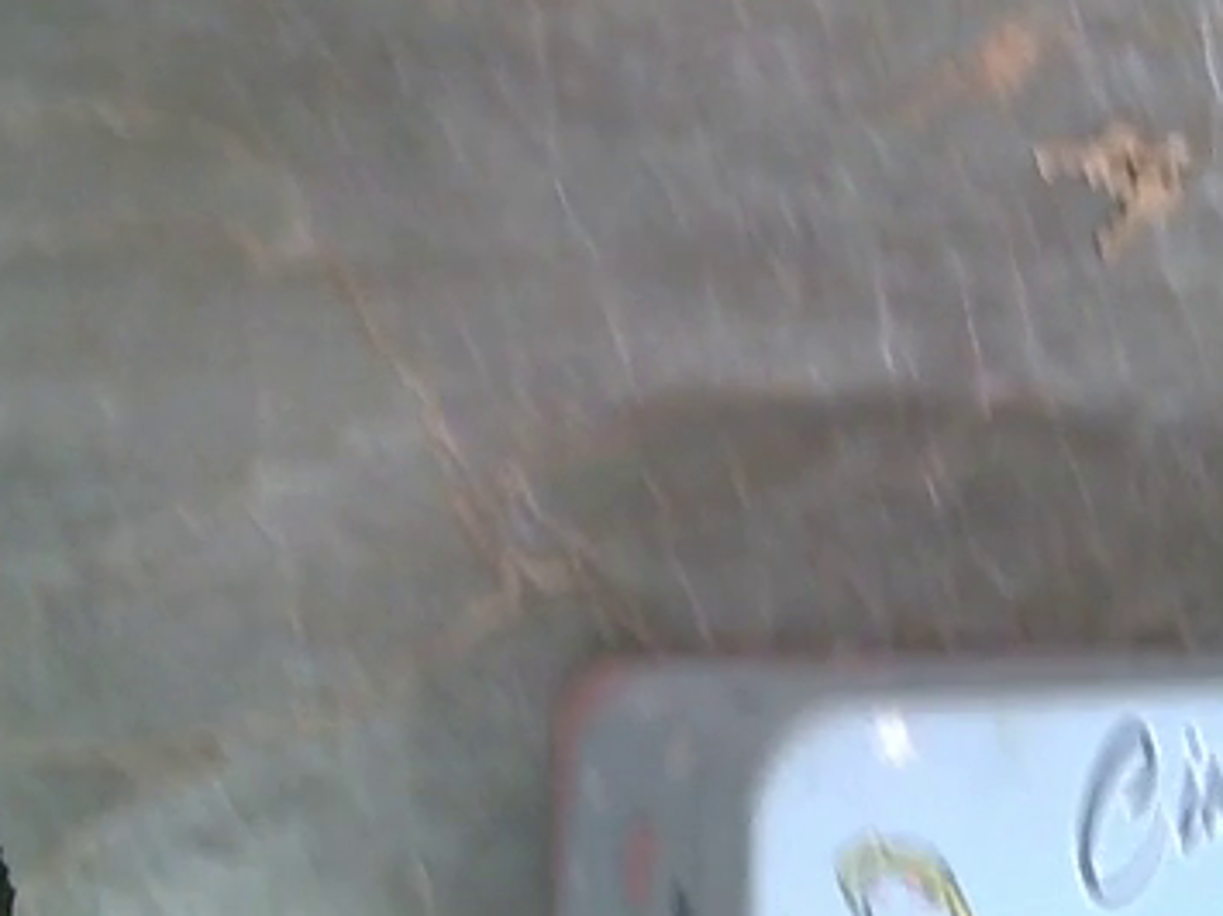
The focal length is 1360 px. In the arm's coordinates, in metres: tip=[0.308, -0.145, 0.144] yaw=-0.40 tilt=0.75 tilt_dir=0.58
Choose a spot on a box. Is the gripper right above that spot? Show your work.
Box: pixel (1011, 879)
Going straight down, the gripper lands at: (284, 672)
Gap right in the image ≈ 0.078 m
Gap up in the image ≈ -0.025 m
Image right, in the arm's axes = (cos(yaw), sin(yaw)) = (cos(-0.40), sin(-0.40)) = (0.921, -0.389)
Image up, in the arm's axes = (-sin(yaw), cos(yaw)) = (0.389, 0.921)
Move = gap right × image right + gap up × image up = 0.078 × (0.921, -0.389) + (-0.025) × (0.389, 0.921) = (0.062, -0.053) m
Goal = tip + move = (0.308, -0.145) + (0.062, -0.053) = (0.370, -0.198) m
Distance to move = √(0.062² + (-0.053)²) = 0.082 m
Lined up (within 0.02 m)? 0.082 ≥ 0.02, so no
